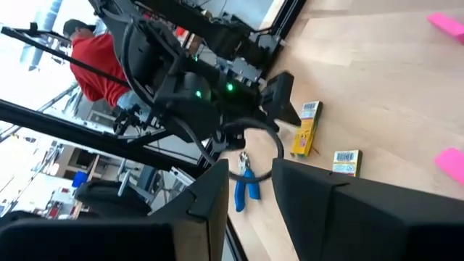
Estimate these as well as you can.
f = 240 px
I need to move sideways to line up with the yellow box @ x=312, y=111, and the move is 12.8 cm to the right.
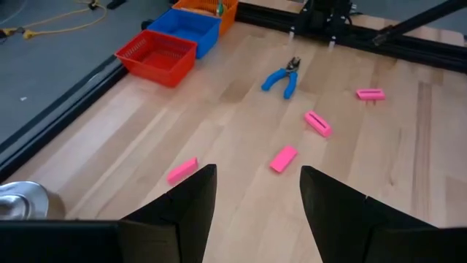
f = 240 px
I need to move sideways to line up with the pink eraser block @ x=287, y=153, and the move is 7.9 cm to the right.
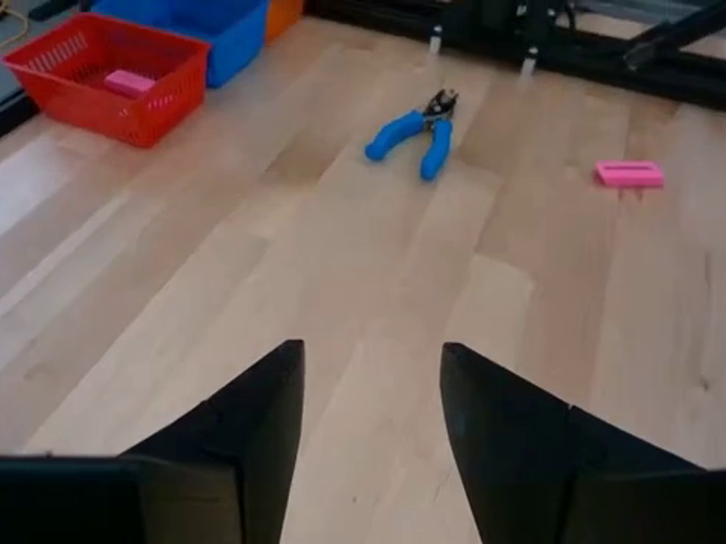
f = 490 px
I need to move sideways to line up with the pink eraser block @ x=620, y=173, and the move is 24.4 cm to the right.
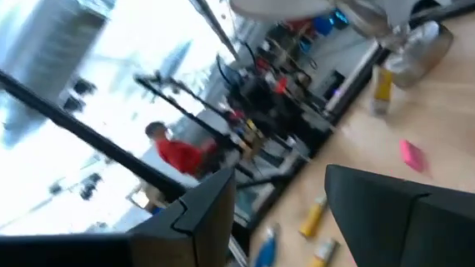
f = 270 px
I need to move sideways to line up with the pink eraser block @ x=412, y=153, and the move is 20.1 cm to the right.
